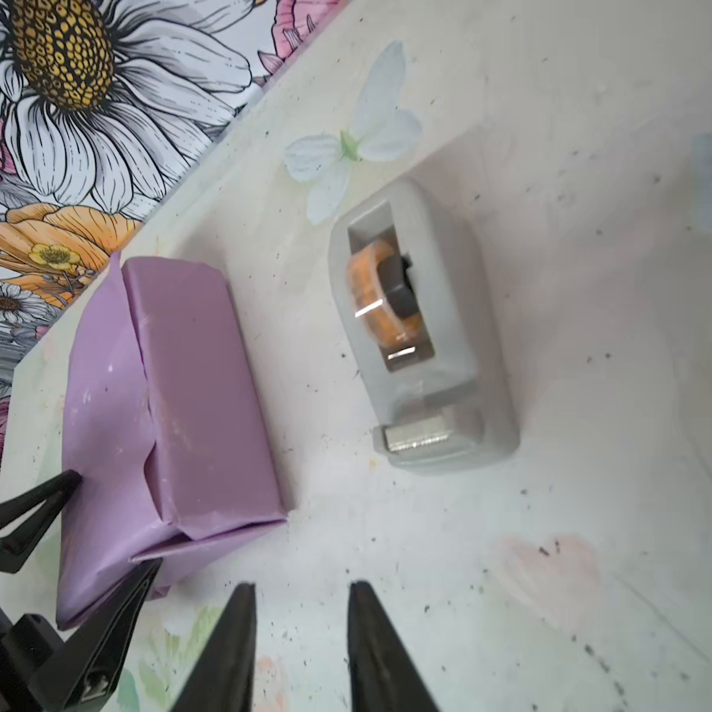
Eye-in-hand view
How do I get my jaws over to the grey tape dispenser near (404,258)? Need all three directions. (Unit: cm) Roughly is fine.
right 4 cm, up 5 cm, forward 10 cm
Ignoring left-right and up-down, how far ahead of the fingers along the gripper's pointing direction is the gift box near (163,421), in cm? Roughly is fine.
about 12 cm
what's the side-to-side gap from the fingers to the gift box near (163,421)
(Unit: cm) Roughly is fine.
left 7 cm
